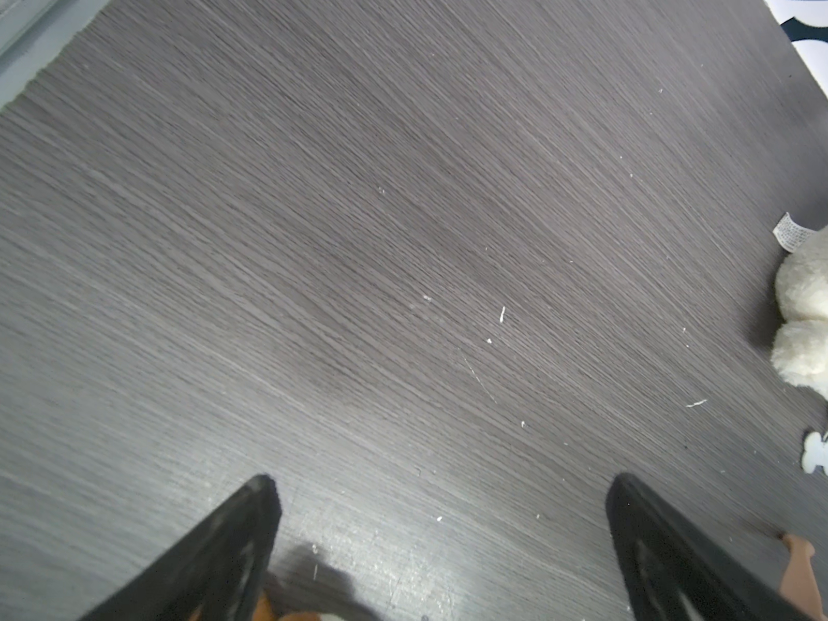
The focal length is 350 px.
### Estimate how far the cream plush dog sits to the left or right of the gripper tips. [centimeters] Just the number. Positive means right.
27.0

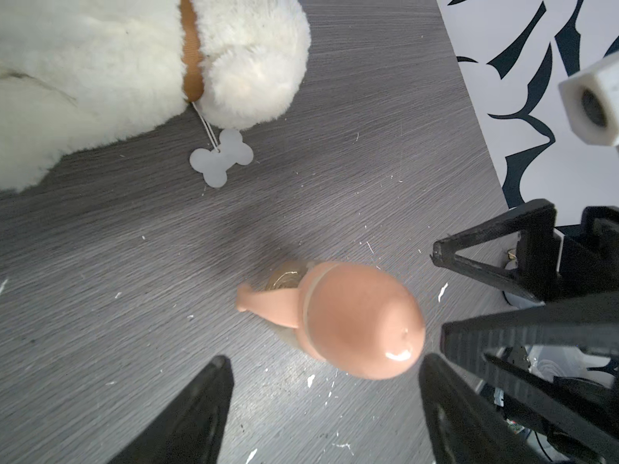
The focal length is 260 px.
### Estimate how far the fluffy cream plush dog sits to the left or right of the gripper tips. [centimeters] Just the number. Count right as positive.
-13.5

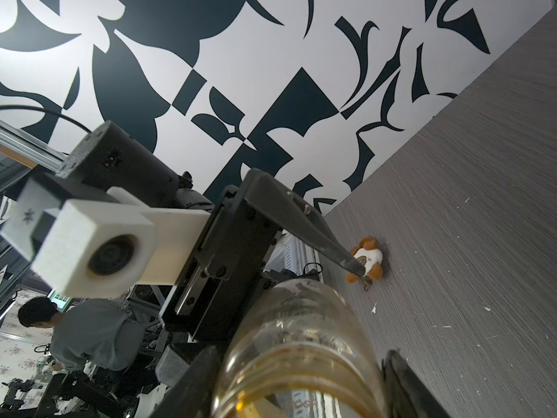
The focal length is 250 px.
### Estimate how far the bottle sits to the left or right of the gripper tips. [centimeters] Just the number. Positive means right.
-0.3

